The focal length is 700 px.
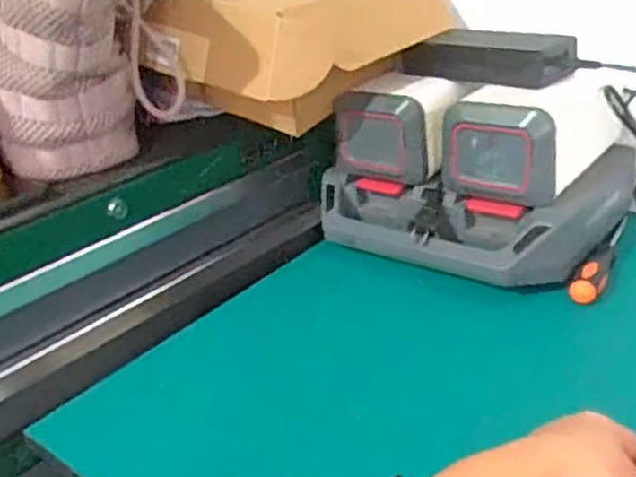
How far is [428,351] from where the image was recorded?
2.650 feet

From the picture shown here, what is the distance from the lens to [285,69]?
26.91 inches

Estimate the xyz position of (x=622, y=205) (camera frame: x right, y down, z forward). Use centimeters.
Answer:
(32.5, -3.5, 74.6)

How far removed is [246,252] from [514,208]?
0.31 meters

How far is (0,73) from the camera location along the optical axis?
2.144ft

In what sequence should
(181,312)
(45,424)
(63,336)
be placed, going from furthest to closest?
(181,312) > (63,336) > (45,424)

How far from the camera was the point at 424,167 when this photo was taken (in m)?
0.72

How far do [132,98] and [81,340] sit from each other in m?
0.25

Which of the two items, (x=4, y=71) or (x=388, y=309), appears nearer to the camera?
(x=4, y=71)

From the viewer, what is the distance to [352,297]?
77.6cm

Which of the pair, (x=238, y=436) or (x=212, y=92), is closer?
(x=238, y=436)

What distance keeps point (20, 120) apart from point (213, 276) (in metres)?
0.26

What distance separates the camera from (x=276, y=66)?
0.68 m

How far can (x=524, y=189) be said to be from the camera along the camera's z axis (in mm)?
650

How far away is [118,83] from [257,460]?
1.361 ft

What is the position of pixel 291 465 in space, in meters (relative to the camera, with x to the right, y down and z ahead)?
(-0.028, 0.246, 0.756)

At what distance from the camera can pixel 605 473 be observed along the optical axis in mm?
318

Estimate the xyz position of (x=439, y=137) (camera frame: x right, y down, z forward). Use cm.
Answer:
(12.3, -10.2, 70.5)

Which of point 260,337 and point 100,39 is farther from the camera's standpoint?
point 260,337

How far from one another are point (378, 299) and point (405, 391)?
0.11 meters

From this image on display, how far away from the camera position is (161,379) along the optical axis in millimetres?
679

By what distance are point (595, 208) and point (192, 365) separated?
0.42 metres

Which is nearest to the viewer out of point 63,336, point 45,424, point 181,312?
point 45,424
